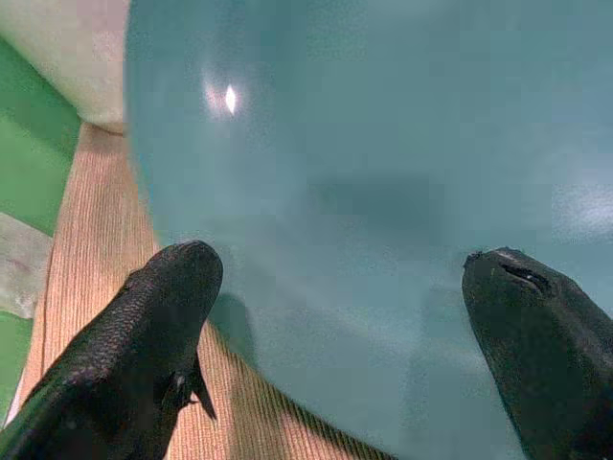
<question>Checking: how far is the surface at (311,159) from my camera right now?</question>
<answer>Around 13.3 cm</answer>
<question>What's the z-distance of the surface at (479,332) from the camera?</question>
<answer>Around 8.9 cm</answer>
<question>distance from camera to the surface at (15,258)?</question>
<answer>Around 18.3 cm</answer>
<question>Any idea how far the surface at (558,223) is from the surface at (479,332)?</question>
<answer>Around 4.0 cm</answer>
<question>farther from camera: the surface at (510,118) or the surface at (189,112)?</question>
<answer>The surface at (189,112)</answer>
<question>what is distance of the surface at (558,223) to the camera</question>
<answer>Around 10.4 cm</answer>
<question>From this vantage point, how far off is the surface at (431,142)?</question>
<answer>Around 12.2 cm</answer>
